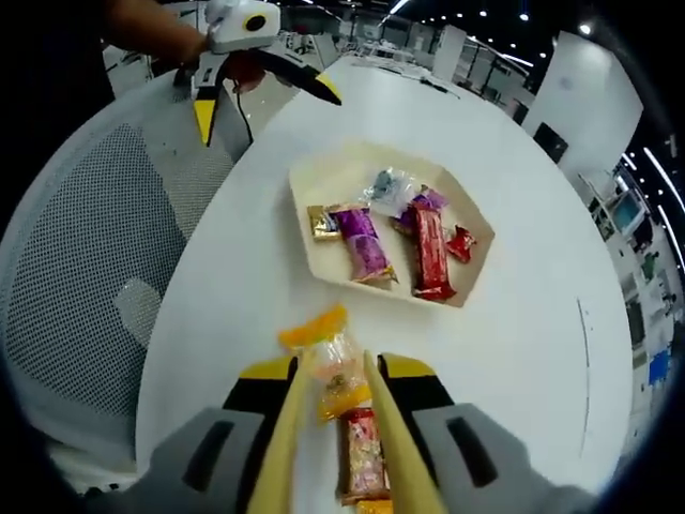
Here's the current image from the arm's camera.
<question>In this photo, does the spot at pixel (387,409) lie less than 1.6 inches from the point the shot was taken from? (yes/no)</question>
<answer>no</answer>
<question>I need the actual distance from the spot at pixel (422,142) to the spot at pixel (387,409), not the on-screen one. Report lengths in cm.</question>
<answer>41.2 centimetres</answer>
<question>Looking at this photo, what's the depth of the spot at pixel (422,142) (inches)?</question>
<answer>13.8 inches</answer>
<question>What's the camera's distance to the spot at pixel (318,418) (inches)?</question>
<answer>5.0 inches</answer>
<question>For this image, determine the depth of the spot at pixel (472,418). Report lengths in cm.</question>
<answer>4.9 centimetres</answer>
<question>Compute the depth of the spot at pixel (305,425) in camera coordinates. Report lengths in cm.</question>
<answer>12.4 centimetres</answer>
